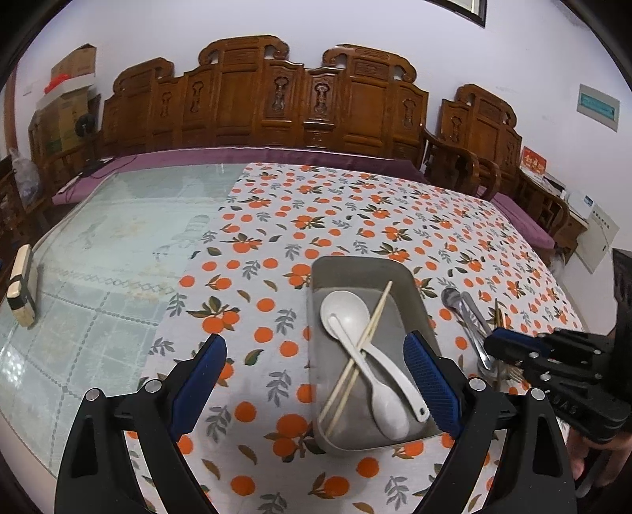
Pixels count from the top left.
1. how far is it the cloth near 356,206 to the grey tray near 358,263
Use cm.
24.6 cm
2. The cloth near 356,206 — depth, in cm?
50.1 cm
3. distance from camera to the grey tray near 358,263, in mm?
294 mm
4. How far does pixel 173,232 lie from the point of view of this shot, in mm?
383 mm
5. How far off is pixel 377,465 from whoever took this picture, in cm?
16.4 cm
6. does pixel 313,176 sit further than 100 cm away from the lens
no
